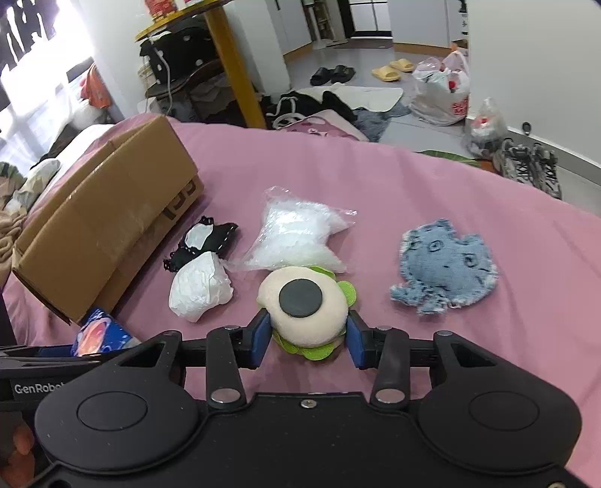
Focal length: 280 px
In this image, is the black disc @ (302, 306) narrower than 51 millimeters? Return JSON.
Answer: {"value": true}
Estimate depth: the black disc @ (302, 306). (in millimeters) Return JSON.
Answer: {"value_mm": 130}
